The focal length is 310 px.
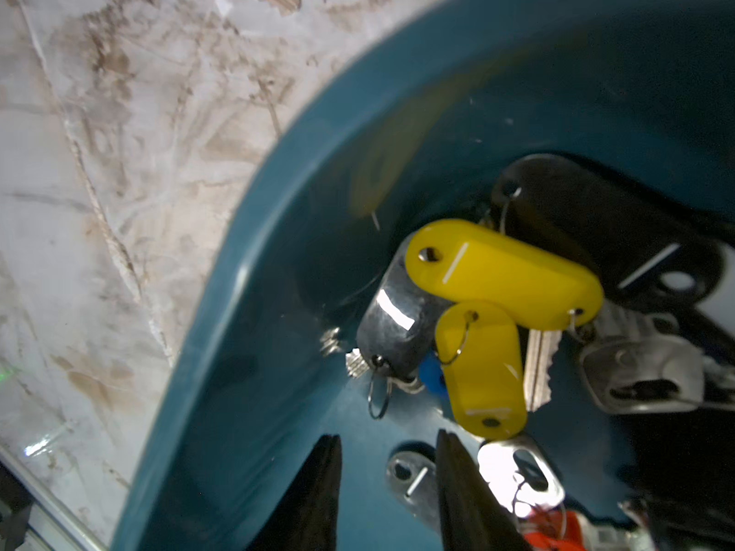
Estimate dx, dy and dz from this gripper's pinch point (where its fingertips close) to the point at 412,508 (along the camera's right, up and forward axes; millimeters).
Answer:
(9, -30, 18)

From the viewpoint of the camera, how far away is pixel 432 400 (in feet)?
0.343

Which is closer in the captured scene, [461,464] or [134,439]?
[461,464]

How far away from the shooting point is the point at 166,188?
128 mm

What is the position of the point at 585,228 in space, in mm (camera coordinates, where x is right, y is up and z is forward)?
(48, 10, 65)

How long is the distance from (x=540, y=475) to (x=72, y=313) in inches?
8.55

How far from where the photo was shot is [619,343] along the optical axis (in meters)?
0.073

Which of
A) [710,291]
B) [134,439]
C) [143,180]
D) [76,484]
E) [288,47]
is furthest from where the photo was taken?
[76,484]

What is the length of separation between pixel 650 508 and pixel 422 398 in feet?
0.215

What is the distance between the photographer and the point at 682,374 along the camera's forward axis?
69 mm

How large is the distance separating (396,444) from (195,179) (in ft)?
0.391

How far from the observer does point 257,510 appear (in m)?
0.137

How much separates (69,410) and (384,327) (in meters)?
0.201

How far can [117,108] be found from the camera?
0.128m

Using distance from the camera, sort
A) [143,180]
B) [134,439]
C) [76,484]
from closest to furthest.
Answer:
[143,180] → [134,439] → [76,484]

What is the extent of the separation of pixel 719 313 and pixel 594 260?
0.084 feet

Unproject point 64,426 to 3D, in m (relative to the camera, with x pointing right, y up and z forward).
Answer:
(-0.171, -0.080, 0.190)

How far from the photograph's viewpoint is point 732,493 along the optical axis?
0.219 feet

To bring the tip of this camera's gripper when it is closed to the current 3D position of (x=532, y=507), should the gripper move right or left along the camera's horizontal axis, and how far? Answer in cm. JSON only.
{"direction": "right", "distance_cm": 4.6}

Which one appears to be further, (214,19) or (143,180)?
(143,180)

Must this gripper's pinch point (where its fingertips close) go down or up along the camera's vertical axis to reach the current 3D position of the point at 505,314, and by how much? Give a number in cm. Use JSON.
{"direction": "up", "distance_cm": 4.1}

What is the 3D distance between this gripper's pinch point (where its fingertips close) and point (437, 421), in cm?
2.0

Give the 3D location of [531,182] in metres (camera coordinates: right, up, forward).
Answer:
(0.037, 0.019, 0.067)

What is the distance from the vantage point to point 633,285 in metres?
0.065

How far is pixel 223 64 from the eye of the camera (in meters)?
0.108

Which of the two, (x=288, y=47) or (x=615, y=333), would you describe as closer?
(x=615, y=333)

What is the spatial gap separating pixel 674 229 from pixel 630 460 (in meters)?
0.068
